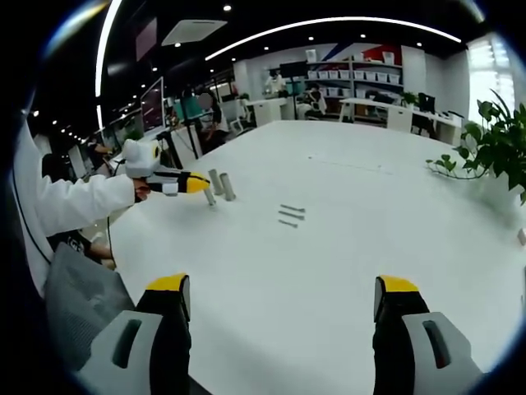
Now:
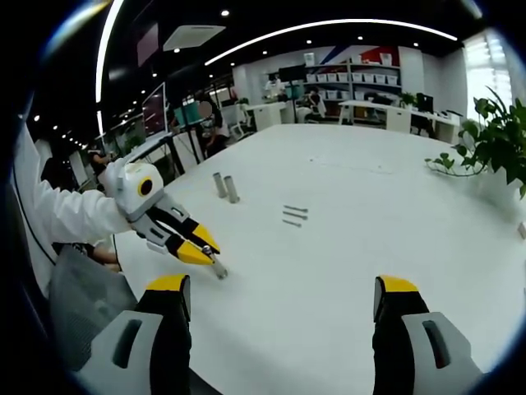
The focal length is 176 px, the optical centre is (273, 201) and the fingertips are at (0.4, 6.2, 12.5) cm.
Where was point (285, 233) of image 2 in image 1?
[282, 233]
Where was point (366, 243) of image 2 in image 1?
[365, 245]
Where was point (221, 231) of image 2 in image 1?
[217, 230]
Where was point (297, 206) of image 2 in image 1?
[294, 205]
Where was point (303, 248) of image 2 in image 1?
[299, 250]
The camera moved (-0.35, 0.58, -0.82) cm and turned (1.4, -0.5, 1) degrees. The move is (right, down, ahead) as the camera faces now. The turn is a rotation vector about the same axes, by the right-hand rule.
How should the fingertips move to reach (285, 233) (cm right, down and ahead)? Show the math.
In image 1: (282, 233)
Lens distortion: small
Without the rotation = (282, 233) rotated by (-1.4, 0.5, -1) degrees = (284, 237)
Shift in y = 237 − 233 = 4 px, too small to triangulate
Depth ≈ 30.4 cm
Right of the camera = (x − centre x) × depth / focal length = (285 − 273) × 30.4 / 176 = 2.1 cm
Down from the camera = (y − centre y) × depth / focal length = (233 − 201) × 30.4 / 176 = 5.5 cm
Offset = (right, down, depth) − fingertips = (2.1, 5.5, 30.4) − (0.4, 6.2, 12.5) = (1.7, -0.7, 17.9) cm
Between the fingers? no
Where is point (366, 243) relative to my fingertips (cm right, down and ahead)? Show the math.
In image 1: (365, 245)
Lens distortion: too large to triangulate
Depth ≈ 25.1 cm
Right of the camera ≈ 15.2 cm
Down from the camera ≈ 6.7 cm
Offset = (right, down, depth) − fingertips = (15.2, 6.7, 25.1) − (0.4, 6.2, 12.5) = (14.8, 0.5, 12.6) cm
Between the fingers? no
